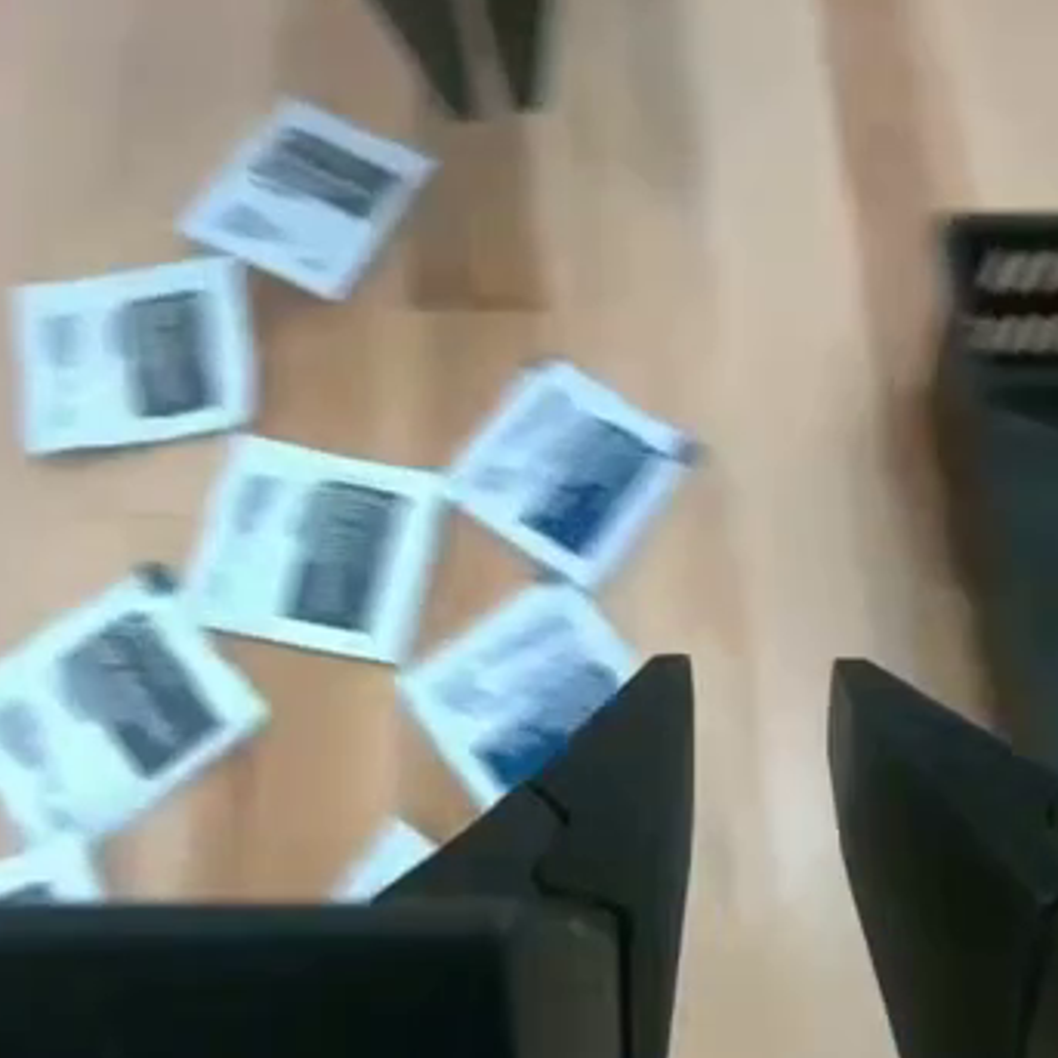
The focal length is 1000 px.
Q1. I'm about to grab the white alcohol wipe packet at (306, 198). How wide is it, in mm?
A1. 52 millimeters

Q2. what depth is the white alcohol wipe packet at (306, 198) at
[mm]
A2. 286 millimeters

